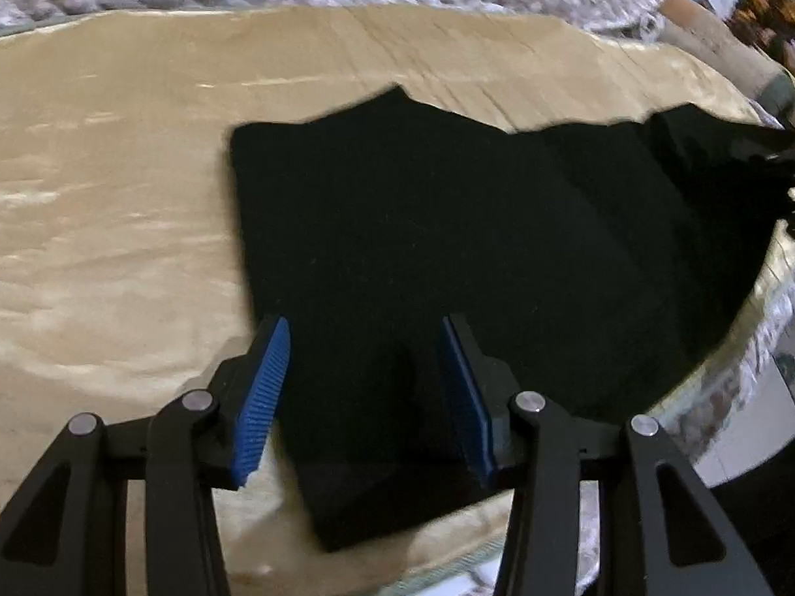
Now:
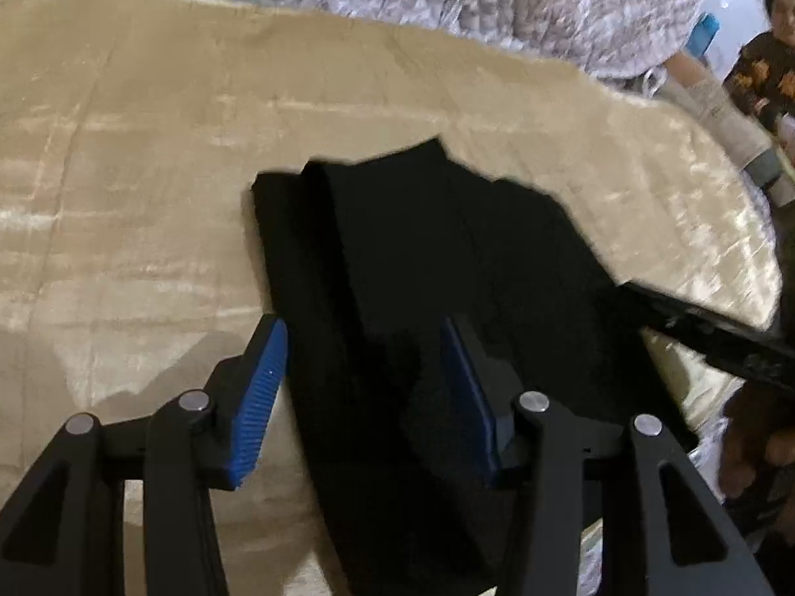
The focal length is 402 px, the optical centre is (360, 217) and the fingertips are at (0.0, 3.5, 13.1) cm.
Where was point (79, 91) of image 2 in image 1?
[76, 100]
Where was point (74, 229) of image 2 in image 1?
[73, 197]
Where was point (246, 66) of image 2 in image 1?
[225, 60]
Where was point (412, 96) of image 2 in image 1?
[383, 63]
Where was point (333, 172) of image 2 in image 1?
[297, 130]
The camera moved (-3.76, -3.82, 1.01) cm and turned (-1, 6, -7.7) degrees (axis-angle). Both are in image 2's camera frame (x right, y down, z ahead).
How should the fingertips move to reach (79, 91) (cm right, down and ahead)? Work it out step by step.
Match in image 1: (76, 100)
Lens distortion: too large to triangulate
Estimated depth ≈ 19.1 cm
Right of the camera ≈ -17.1 cm
Down from the camera ≈ -7.6 cm
Offset = (right, down, depth) − fingertips = (-17.1, -7.6, 19.1) − (0.0, 3.5, 13.1) = (-17.1, -11.1, 6.0) cm
Between the fingers? no
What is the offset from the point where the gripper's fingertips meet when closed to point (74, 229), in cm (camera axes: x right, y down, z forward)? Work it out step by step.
Match in image 1: (73, 197)
Lens distortion: too large to triangulate
Estimated depth ≈ 14.1 cm
Right of the camera ≈ -12.3 cm
Down from the camera ≈ 0.5 cm
Offset = (right, down, depth) − fingertips = (-12.3, 0.5, 14.1) − (0.0, 3.5, 13.1) = (-12.3, -3.0, 1.0) cm
Between the fingers? no
